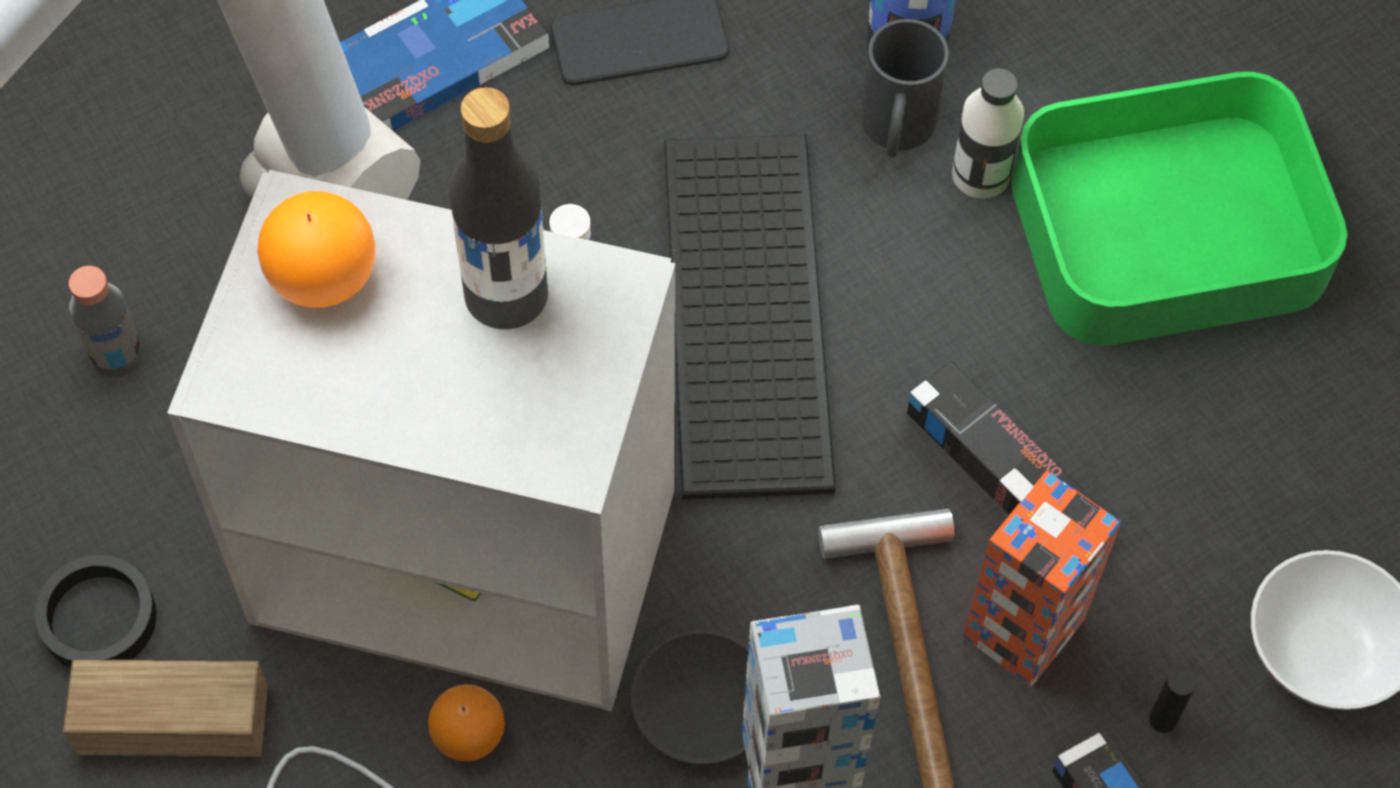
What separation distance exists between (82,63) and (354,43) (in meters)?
0.256

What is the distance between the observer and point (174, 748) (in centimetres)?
198.1

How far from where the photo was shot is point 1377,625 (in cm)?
204.7

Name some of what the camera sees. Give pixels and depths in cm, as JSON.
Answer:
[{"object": "bottle", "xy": [104, 323], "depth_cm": 208.1}, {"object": "box", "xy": [438, 53], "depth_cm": 229.3}]

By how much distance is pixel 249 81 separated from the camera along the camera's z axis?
230.5cm

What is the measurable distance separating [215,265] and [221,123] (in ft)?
0.497

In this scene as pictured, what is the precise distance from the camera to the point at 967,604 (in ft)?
6.782

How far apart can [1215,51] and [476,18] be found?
0.691m

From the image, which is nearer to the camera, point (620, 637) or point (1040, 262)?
point (620, 637)

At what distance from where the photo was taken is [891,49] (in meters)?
2.250

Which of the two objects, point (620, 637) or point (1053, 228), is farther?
point (1053, 228)

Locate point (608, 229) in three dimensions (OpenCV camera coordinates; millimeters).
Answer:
(-82, -148, 2234)

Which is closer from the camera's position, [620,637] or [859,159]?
[620,637]

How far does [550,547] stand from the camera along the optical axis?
73.89 inches

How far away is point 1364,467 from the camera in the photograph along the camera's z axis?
2131 millimetres

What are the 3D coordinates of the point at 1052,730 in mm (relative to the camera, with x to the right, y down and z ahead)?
(285, 272, 2016)

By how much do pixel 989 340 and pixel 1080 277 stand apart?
10.5 centimetres

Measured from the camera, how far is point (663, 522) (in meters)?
2.087
